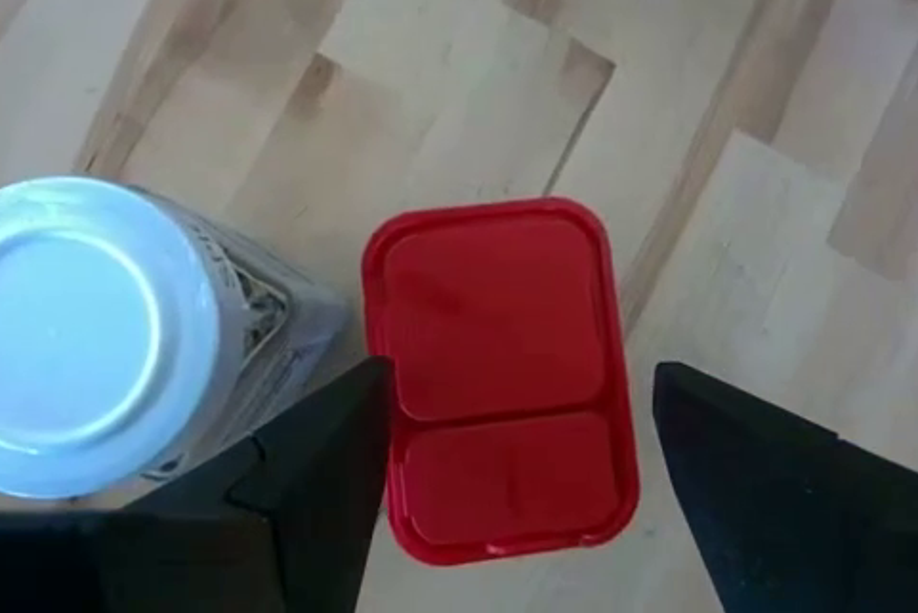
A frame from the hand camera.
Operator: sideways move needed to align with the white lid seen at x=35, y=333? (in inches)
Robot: 2.7 to the left
